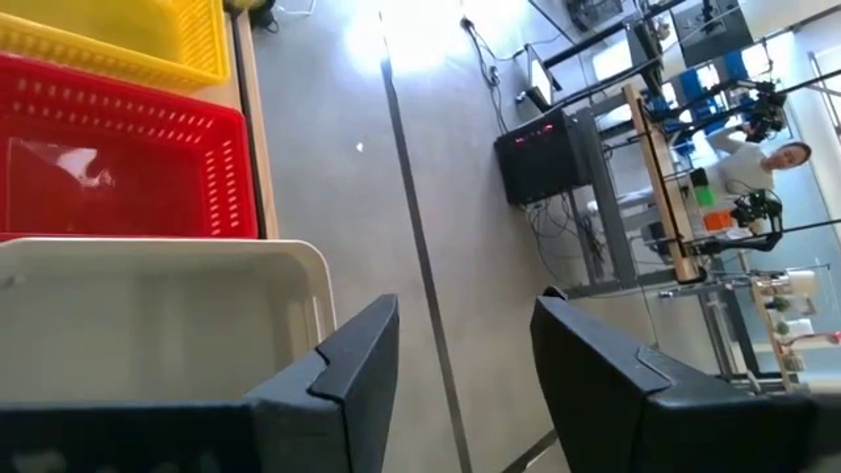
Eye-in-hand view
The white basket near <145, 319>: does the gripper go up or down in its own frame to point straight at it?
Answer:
To aim directly at the white basket near <145, 319>, the end effector must shift, in its own frame, down.
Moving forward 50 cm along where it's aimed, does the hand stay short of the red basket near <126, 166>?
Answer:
No
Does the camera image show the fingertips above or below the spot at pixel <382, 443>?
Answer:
In the camera image, the fingertips are above the spot at pixel <382, 443>.
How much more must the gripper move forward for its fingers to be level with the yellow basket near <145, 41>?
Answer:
33.3 cm or so.
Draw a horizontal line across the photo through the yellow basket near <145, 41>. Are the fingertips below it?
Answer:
Yes.
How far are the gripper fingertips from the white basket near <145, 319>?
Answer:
About 31.6 cm from the white basket near <145, 319>.
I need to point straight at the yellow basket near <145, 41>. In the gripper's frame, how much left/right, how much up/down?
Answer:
Move the gripper 27.2 cm left and 8.9 cm up.
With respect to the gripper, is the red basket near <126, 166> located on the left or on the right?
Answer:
From what I can see, left.
